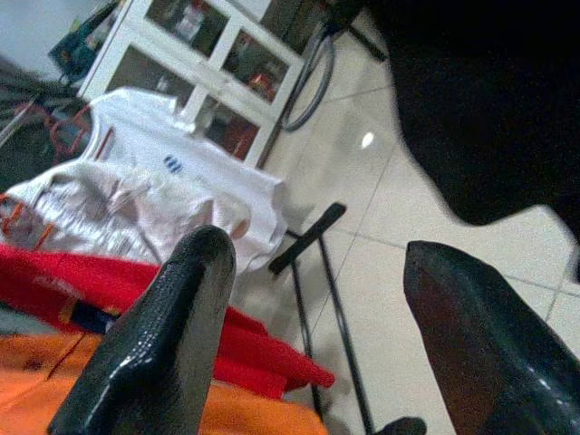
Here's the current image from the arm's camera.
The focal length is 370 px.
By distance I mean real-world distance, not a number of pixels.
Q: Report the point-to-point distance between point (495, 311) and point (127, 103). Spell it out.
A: forty-two inches
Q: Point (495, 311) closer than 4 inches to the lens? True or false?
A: true
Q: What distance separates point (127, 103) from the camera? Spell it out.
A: thirty-eight inches
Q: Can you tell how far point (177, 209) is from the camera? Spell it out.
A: twenty-eight inches
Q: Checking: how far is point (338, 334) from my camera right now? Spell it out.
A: thirty-seven inches
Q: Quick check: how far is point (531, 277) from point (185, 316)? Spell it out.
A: thirty inches
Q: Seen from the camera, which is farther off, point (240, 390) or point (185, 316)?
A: point (240, 390)
